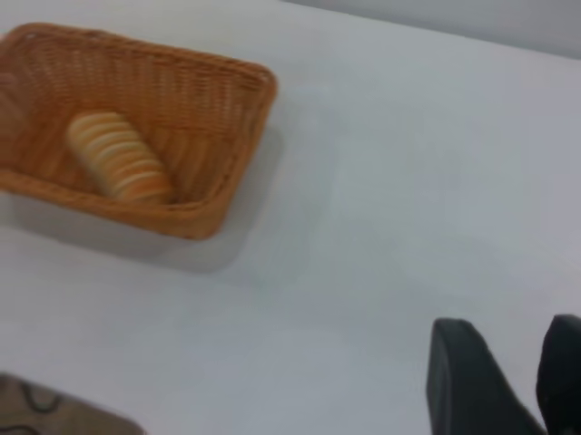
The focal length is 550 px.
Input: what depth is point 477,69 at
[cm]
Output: 68.5 cm.
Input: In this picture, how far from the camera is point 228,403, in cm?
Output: 45.1 cm.
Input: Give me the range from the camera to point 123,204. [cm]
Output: 45.3 cm.
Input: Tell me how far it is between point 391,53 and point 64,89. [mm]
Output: 391 mm.
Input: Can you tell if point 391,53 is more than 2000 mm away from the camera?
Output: No.
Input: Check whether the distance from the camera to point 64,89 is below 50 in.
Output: Yes.
